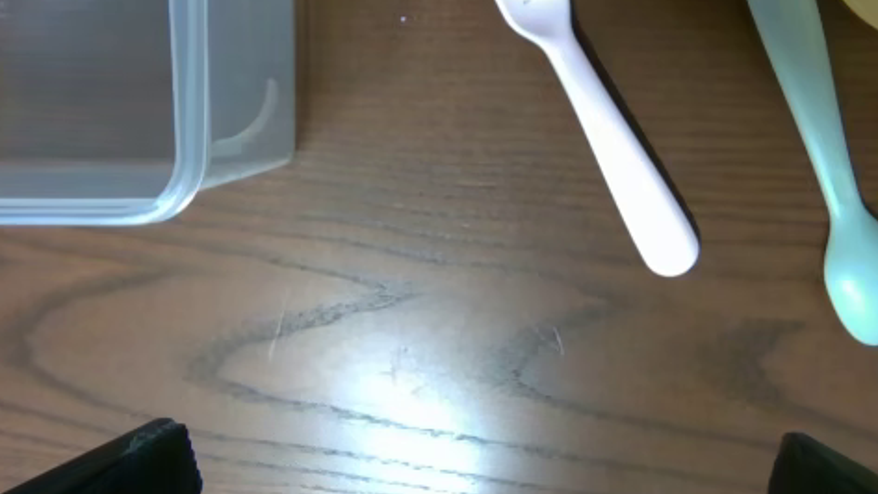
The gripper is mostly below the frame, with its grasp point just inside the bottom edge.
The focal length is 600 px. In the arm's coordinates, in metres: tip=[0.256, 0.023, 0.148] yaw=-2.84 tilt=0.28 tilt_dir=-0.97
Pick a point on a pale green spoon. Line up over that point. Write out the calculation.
Pale green spoon: at (873, 270)
Spot straight below the gripper: (507, 277)
Offset right in the picture ≈ 0.141 m
Offset up in the picture ≈ 0.009 m
Picture right, in the arm's axes = (cos(yaw), sin(yaw)) = (cos(-2.84), sin(-2.84)) = (-0.955, -0.297)
Picture up, in the arm's axes = (-sin(yaw), cos(yaw)) = (0.297, -0.955)
Move = offset right × picture right + offset up × picture up = 0.141 × (-0.955, -0.297) + 0.009 × (0.297, -0.955) = (-0.132, -0.050) m
Goal = tip + move = (0.256, 0.023) + (-0.132, -0.050) = (0.124, -0.027) m
Length of the move = √((-0.132)² + (-0.050)²) = 0.141 m
Lined up before the move (within 0.02 m)? 0.141 ≥ 0.02, so no
